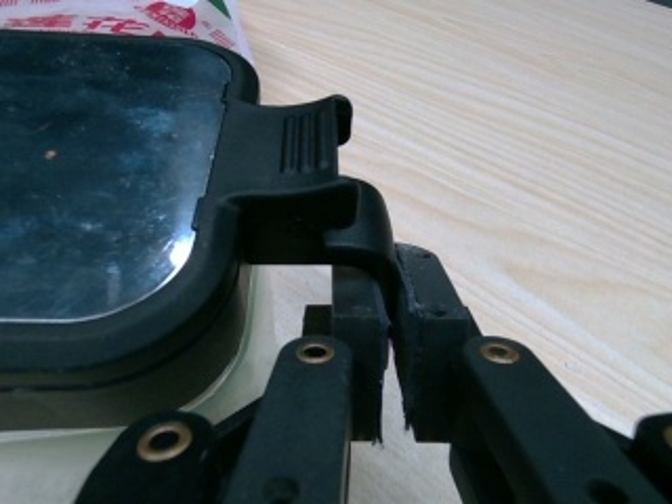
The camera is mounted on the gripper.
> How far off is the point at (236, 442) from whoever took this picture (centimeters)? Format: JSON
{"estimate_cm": 6}
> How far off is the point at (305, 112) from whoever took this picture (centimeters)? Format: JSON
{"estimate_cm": 11}
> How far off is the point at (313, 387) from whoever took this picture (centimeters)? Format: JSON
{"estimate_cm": 6}
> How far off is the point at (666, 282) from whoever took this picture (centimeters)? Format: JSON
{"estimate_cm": 18}
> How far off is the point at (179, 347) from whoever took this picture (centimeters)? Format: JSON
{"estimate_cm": 8}
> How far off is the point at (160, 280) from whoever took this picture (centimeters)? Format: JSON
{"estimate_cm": 8}
